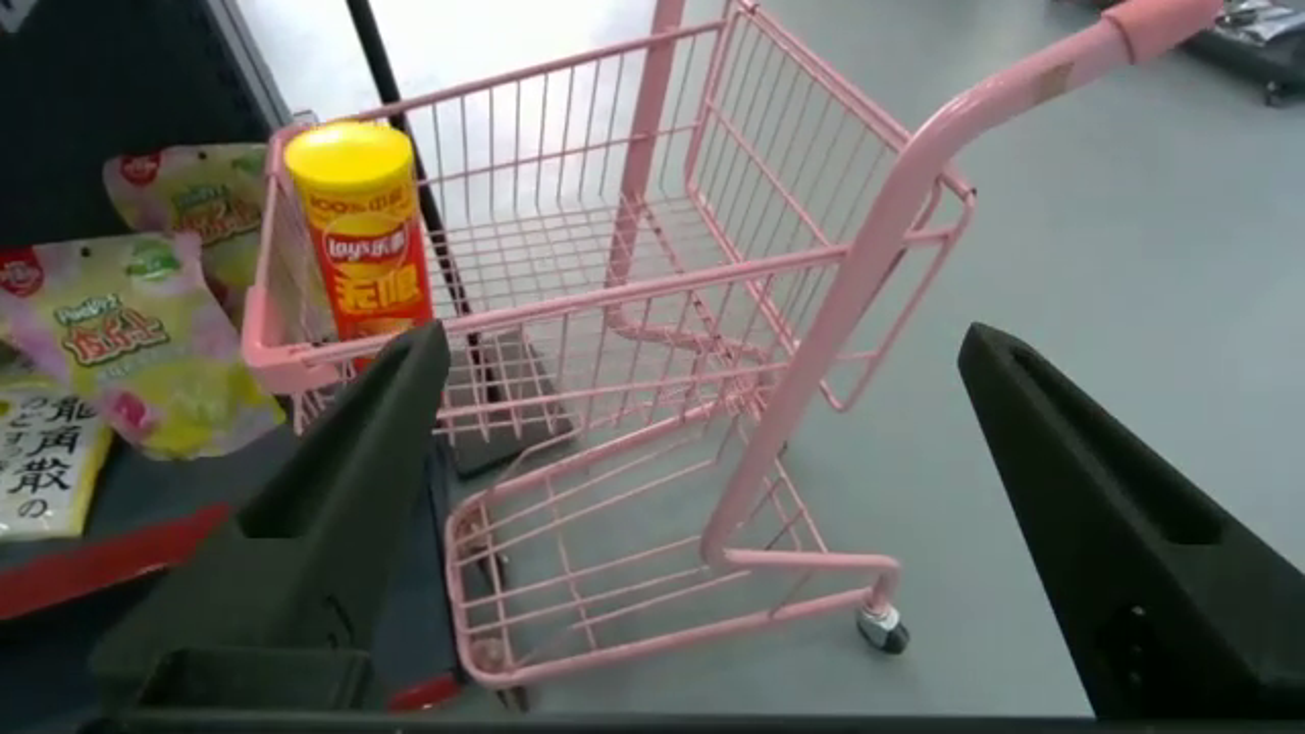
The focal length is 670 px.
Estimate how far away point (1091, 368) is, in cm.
139.1
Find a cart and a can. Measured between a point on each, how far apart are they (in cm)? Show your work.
Cart: pixel (896, 225), depth ≈ 40.7 cm
Can: pixel (366, 231), depth ≈ 40.3 cm
Difference across the image ≈ 31.9 cm
Depth difference = 40.7 - 40.3 = 0.4 cm
Straight-line distance = sqrt(difference across the image^2 + depth difference^2) = sqrt(31.9^2 + 0.4^2) = 31.9 cm
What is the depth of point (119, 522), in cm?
58.8
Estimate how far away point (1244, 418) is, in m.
1.31
